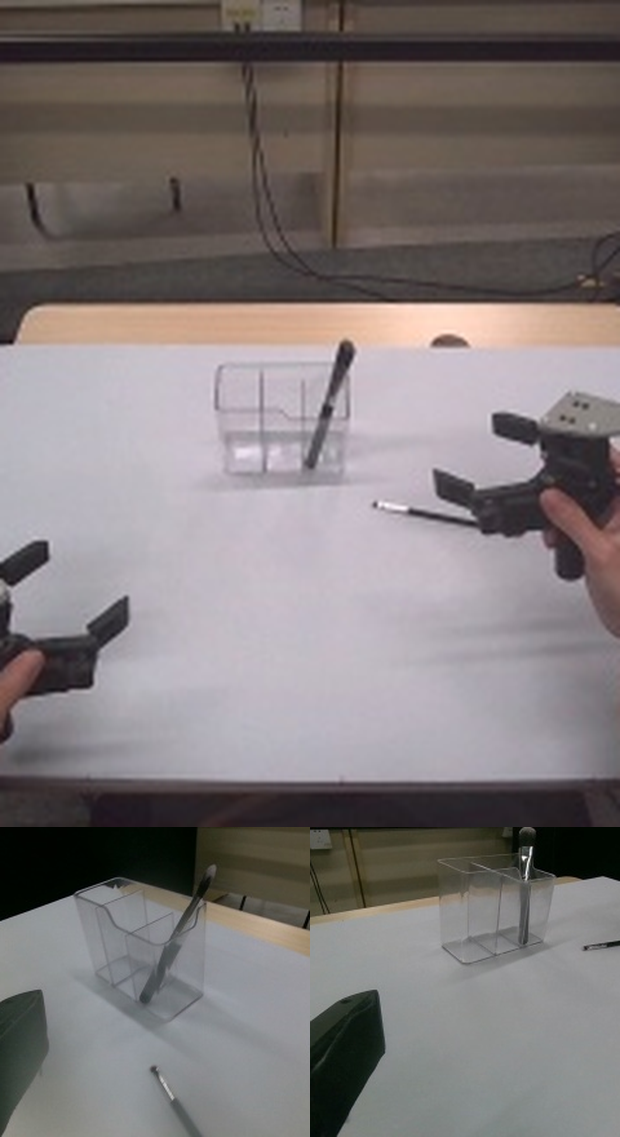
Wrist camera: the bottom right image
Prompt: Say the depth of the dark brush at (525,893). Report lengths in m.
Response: 0.304

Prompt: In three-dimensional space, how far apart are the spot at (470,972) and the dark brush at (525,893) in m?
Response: 0.105

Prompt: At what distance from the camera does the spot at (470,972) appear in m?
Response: 0.304

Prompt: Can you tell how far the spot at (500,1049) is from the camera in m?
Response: 0.215

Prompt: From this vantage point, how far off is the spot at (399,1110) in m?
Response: 0.176

